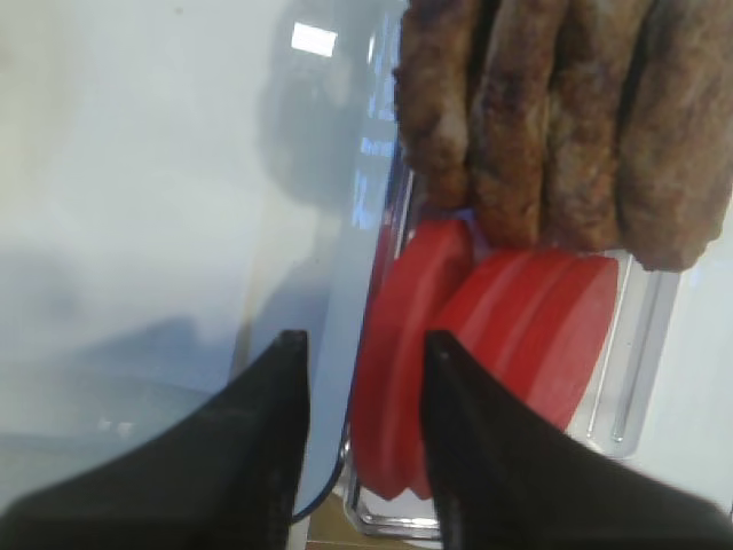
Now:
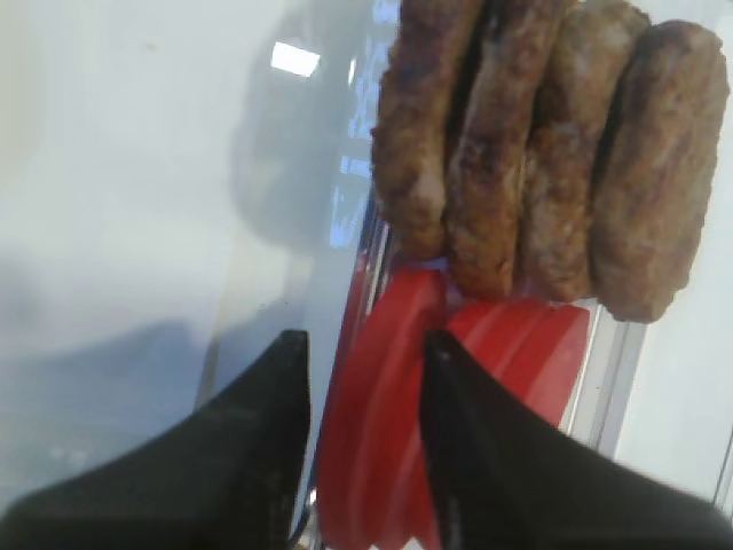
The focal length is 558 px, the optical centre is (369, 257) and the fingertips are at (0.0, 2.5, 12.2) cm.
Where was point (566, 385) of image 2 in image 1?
[596, 338]
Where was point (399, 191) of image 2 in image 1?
[422, 133]
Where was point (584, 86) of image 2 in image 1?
[607, 24]
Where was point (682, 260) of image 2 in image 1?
[713, 210]
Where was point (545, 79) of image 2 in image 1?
[567, 18]
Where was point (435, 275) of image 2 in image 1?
[461, 226]
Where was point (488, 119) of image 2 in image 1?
[509, 56]
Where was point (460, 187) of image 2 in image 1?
[483, 127]
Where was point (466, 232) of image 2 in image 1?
[490, 174]
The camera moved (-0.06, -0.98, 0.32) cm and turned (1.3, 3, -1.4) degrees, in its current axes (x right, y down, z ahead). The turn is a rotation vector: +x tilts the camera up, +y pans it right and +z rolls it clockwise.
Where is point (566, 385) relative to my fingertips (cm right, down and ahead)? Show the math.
Match in image 1: (596, 338)
Lens distortion: small
Without the rotation = (596, 338) rotated by (-1.3, -3, 1.4) degrees = (561, 354)
Parallax in y = 354 - 385 = -31 px
Pixels from centre = 354 - 257 = 97 px
Depth = (focal length * move down - pixels from centre * move ahead) / parallax = (558 * (-0.98) - 97 * 0.32) / (-31) = (-546.84 - 31.04) / (-31) = -577.88 / (-31) = 18.6 cm
Right of the camera = (x - centre x) * depth / focal length = (566 - 369) * 18.6 / 558 = 6.6 cm
Down from the camera = (y - centre y) * depth / focal length = (385 - 257) * 18.6 / 558 = 4.3 cm
From the fingertips = (right, down, depth) - fingertips = (6.6, 4.3, 18.6) - (0.0, 2.5, 12.2) = (6.6, 1.8, 6.4) cm
Is that point where the fingertips would close? no
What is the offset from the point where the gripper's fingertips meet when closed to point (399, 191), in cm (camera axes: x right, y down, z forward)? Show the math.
Match in image 1: (422, 133)
Lens distortion: small
Without the rotation = (422, 133) rotated by (-1.3, -3, 1.4) degrees = (395, 148)
Parallax in y = 148 - 191 = -43 px
Pixels from centre = 148 - 257 = -109 px
Depth = (focal length * move down - pixels from centre * move ahead) / parallax = (558 * (-0.98) - (-109) * 0.32) / (-43) = (-546.84 - (-34.88)) / (-43) = -511.96 / (-43) = 11.9 cm
Right of the camera = (x - centre x) * depth / focal length = (399 - 369) * 11.9 / 558 = 0.6 cm
Down from the camera = (y - centre y) * depth / focal length = (191 - 257) * 11.9 / 558 = -1.4 cm
From the fingertips = (right, down, depth) - fingertips = (0.6, -1.4, 11.9) - (0.0, 2.5, 12.2) = (0.6, -3.9, -0.3) cm
Is that point where the fingertips would close? no
